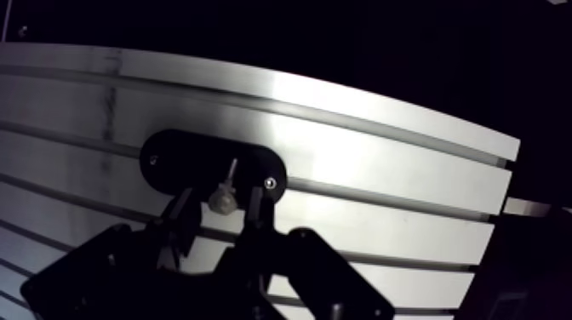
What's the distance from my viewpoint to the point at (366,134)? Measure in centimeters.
22.2 cm
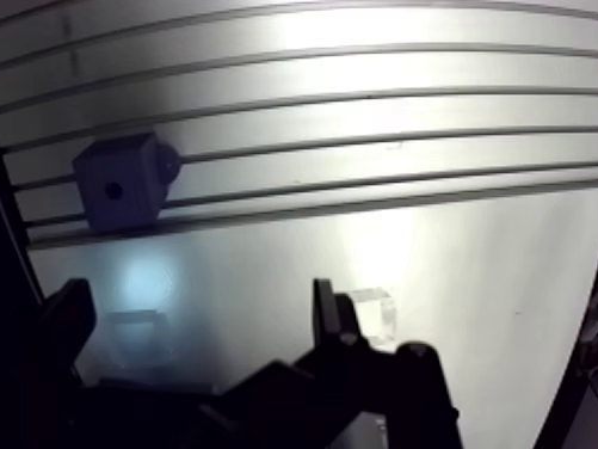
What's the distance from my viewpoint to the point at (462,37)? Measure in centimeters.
45.0 cm
